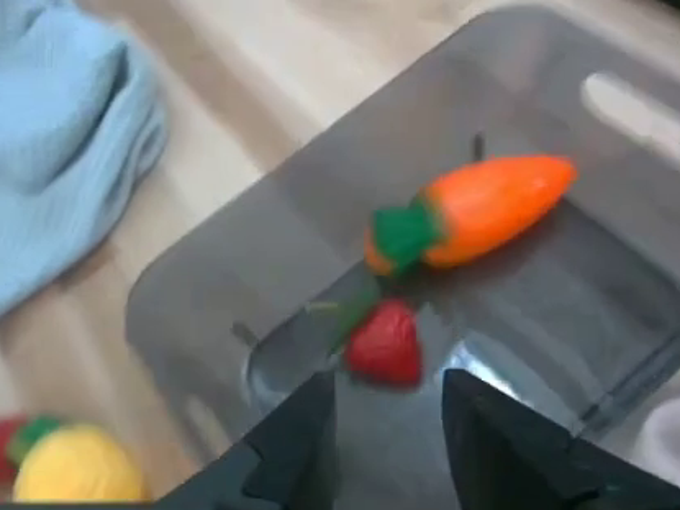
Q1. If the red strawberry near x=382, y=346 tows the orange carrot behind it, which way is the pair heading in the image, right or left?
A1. left

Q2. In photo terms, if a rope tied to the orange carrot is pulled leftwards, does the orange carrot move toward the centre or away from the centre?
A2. toward the centre

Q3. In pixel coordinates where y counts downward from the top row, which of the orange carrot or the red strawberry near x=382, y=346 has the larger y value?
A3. the red strawberry

